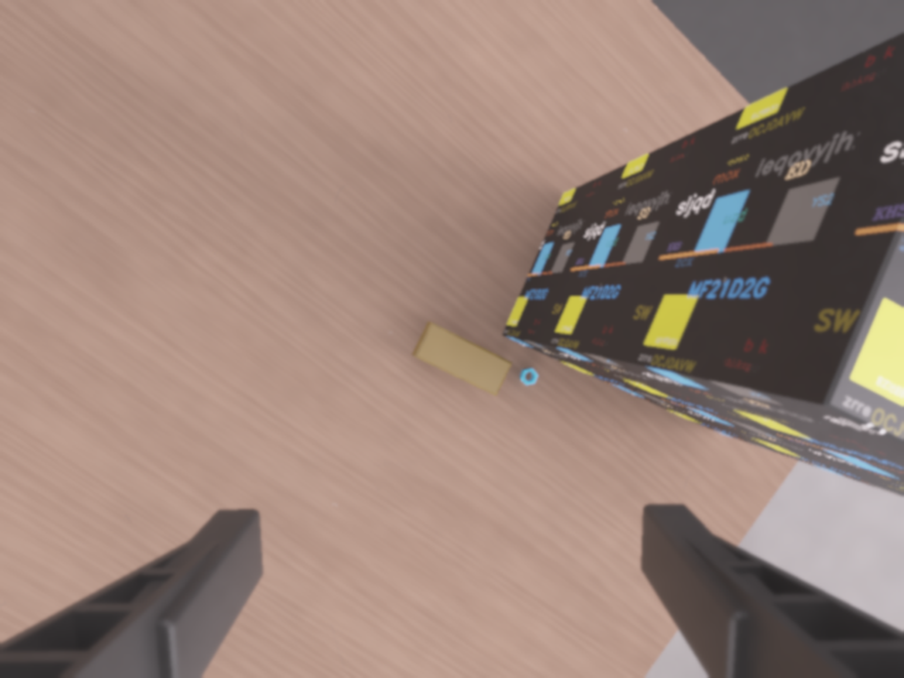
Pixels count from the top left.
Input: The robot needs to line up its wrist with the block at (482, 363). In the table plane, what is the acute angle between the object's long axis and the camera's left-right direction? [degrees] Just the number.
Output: 27
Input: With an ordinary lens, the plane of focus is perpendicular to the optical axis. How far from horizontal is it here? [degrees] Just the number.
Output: 12
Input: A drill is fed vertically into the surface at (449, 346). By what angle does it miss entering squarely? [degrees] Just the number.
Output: 0
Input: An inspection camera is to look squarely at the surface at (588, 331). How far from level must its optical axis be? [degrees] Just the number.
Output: 0
